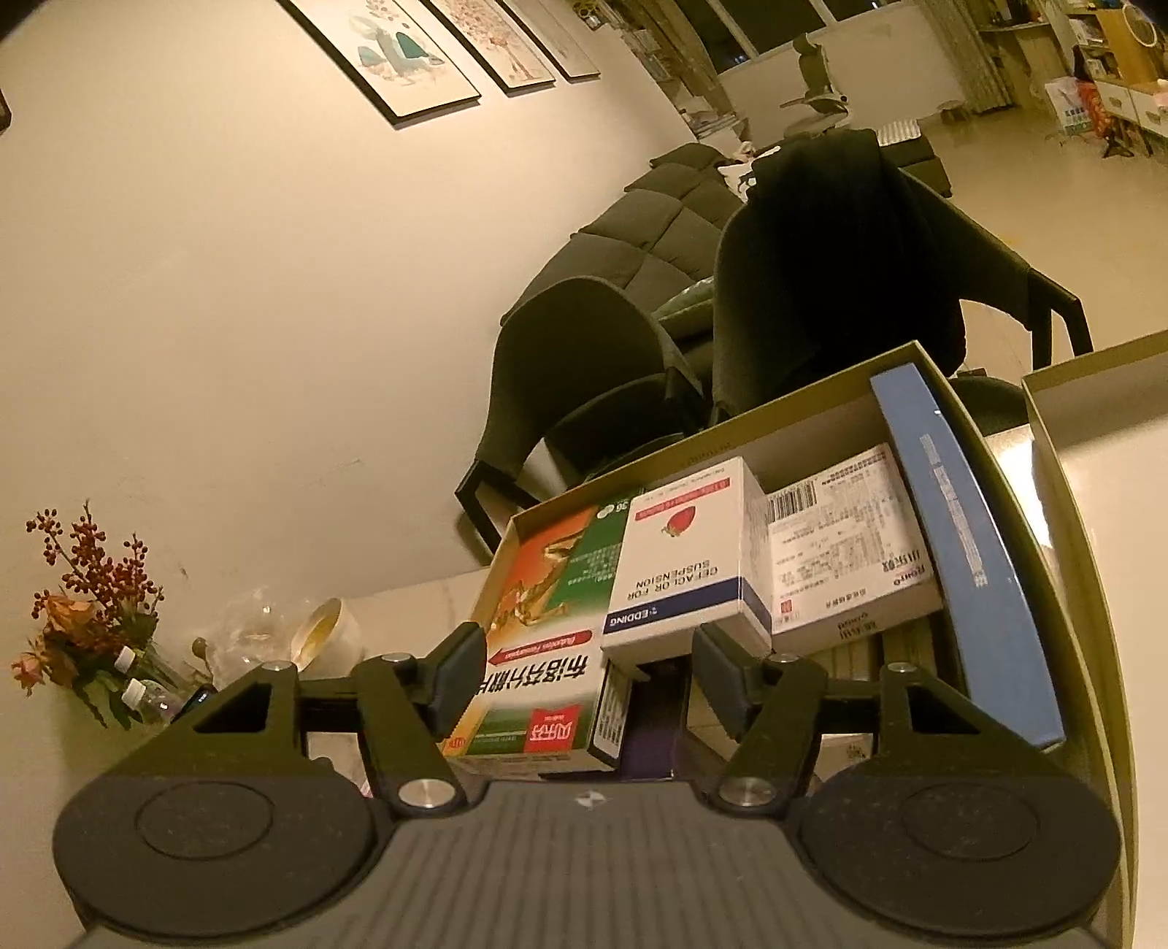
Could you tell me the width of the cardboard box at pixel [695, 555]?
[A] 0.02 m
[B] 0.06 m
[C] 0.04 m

[B] 0.06 m

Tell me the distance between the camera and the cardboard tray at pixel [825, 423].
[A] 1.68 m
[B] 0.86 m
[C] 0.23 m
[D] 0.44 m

[C] 0.23 m

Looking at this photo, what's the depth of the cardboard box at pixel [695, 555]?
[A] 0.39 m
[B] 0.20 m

[B] 0.20 m

